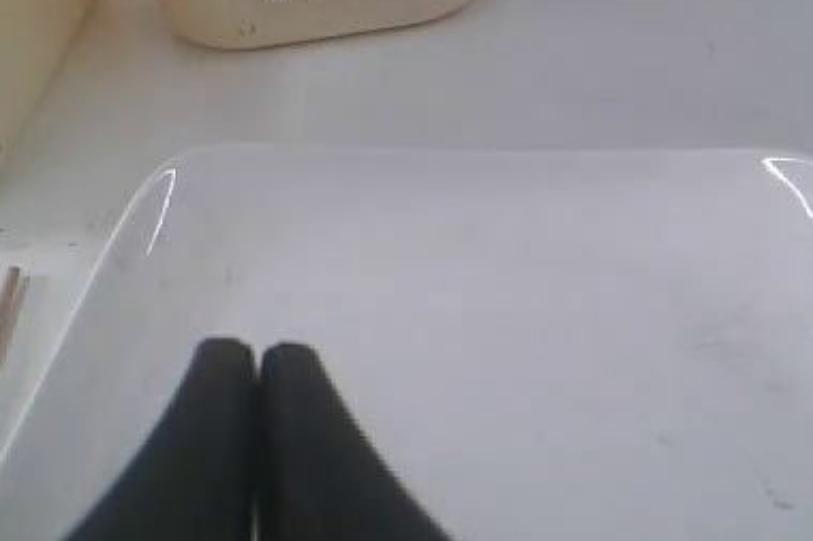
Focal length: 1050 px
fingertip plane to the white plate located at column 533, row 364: 16.2 centimetres.
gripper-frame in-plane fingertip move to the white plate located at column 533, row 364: Right: 8.4 centimetres, then down: 9.9 centimetres.
